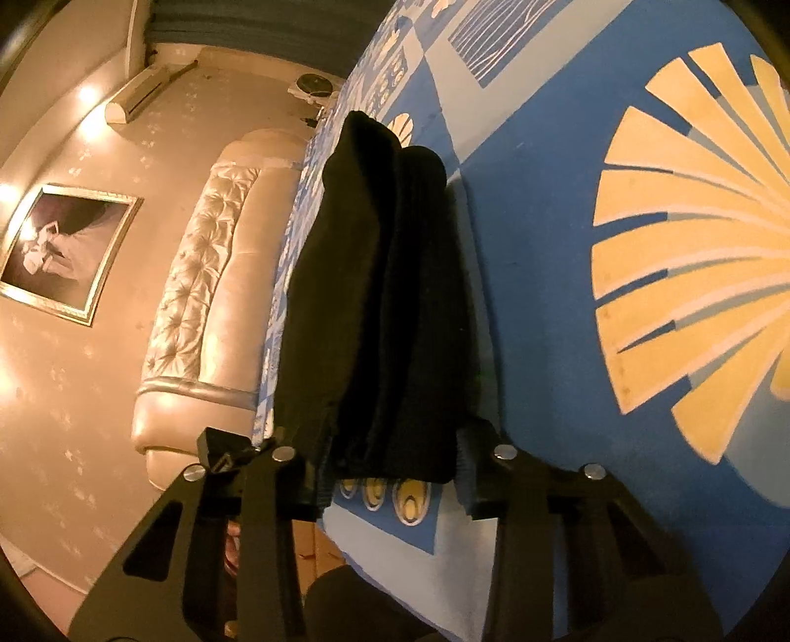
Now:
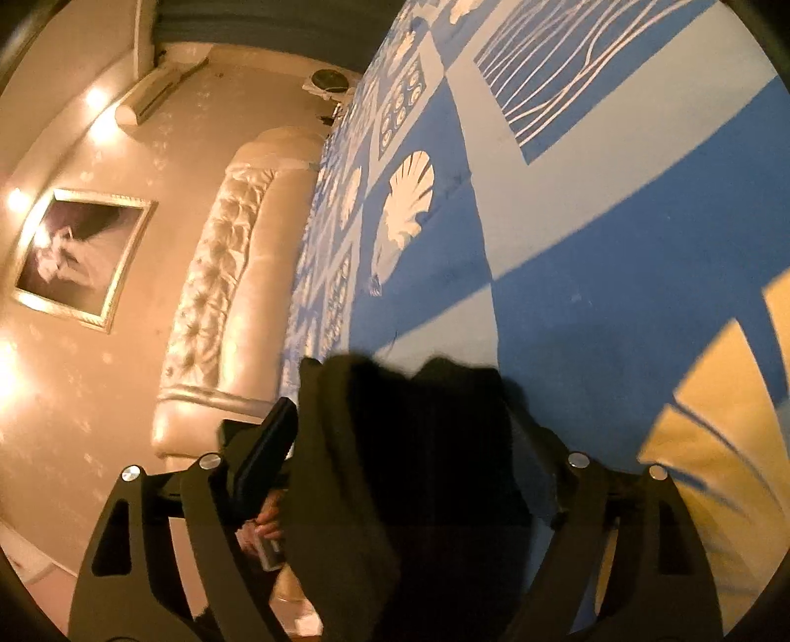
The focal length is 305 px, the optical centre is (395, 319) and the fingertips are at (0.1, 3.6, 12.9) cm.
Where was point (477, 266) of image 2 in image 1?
[448, 161]
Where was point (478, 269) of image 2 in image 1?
[449, 162]
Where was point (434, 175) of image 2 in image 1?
[413, 124]
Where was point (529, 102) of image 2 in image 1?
[485, 54]
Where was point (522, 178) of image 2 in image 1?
[479, 98]
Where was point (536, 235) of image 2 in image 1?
[489, 125]
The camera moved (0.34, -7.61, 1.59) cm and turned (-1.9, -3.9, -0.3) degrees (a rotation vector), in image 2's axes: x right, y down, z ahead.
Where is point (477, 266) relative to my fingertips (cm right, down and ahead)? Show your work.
Match in image 1: (448, 161)
Lens distortion: too large to triangulate
Depth by eye ≈ 14.9 cm
Right of the camera = (x − centre x) × depth ÷ focal length = (477 − 395) × 14.9 ÷ 305 = 4.0 cm
Down from the camera = (y − centre y) × depth ÷ focal length = (266 − 319) × 14.9 ÷ 305 = -2.6 cm
Offset = (right, down, depth) − fingertips = (4.0, -2.6, 14.9) − (0.1, 3.6, 12.9) = (3.9, -6.2, 2.0) cm
Between the fingers? no
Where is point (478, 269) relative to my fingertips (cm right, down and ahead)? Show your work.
Match in image 1: (449, 162)
Lens distortion: too large to triangulate
Depth by eye ≈ 14.7 cm
Right of the camera = (x − centre x) × depth ÷ focal length = (478 − 395) × 14.7 ÷ 305 = 4.0 cm
Down from the camera = (y − centre y) × depth ÷ focal length = (269 − 319) × 14.7 ÷ 305 = -2.4 cm
Offset = (right, down, depth) − fingertips = (4.0, -2.4, 14.7) − (0.1, 3.6, 12.9) = (3.9, -6.0, 1.8) cm
Between the fingers? no
